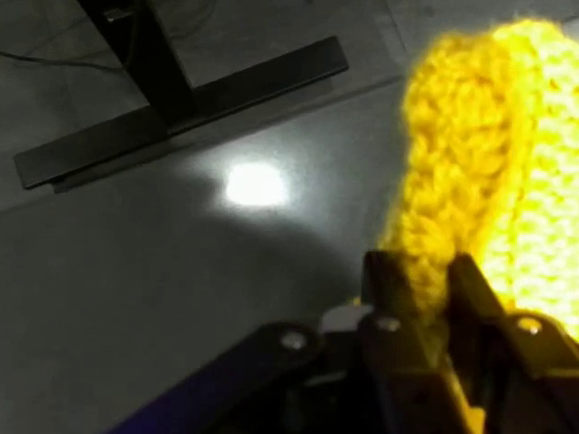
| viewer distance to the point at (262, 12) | 123 cm. |
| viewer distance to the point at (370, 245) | 23 cm. |
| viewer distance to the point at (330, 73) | 115 cm. |
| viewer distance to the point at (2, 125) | 121 cm. |
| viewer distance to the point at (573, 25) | 24 cm. |
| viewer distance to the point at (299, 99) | 119 cm. |
